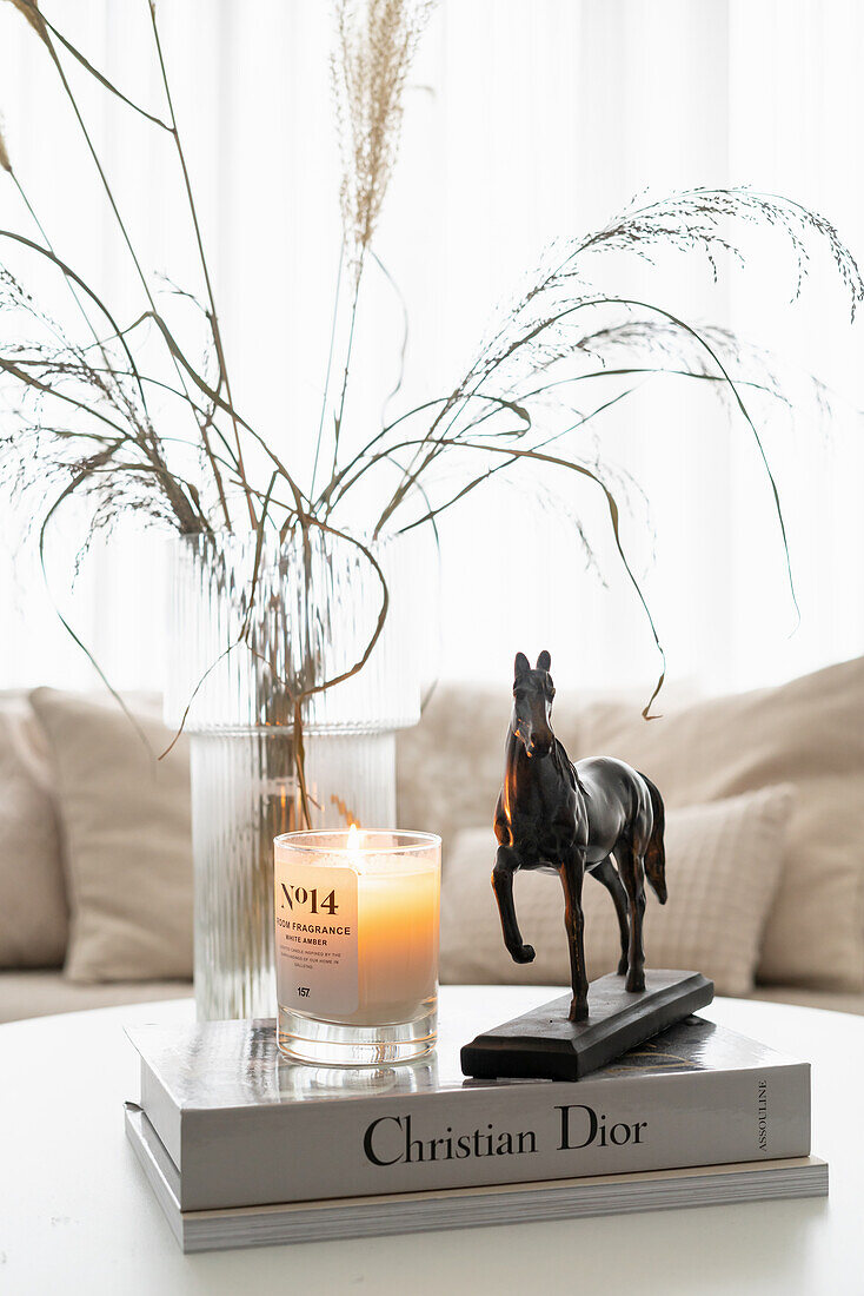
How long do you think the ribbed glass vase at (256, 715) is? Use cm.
roughly 33.9 cm
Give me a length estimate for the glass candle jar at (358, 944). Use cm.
roughly 12.8 cm
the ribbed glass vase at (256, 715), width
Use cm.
roughly 15.7 cm
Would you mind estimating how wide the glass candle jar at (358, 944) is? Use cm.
roughly 8.6 cm
